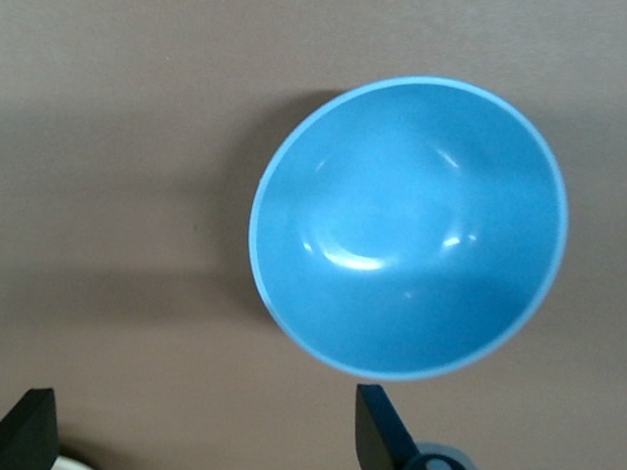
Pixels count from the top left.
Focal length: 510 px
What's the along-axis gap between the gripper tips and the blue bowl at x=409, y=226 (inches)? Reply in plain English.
Moving straight along its axis, the tool tip reaches the level of the blue bowl at x=409, y=226 after 4.2in.
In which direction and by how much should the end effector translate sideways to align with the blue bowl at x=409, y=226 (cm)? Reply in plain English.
The side-to-side move that centers the gripper on the blue bowl at x=409, y=226 is 9.9cm to the right.
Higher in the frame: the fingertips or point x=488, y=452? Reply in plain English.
In the frame, the fingertips appear higher than point x=488, y=452.
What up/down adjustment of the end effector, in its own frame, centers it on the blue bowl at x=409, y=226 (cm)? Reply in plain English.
The up/down offset of the blue bowl at x=409, y=226 from the tool axis, in the end effector's frame, is 4.2cm up.
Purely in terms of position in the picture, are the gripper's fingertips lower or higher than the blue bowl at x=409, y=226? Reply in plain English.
The gripper's fingertips are lower in the picture.
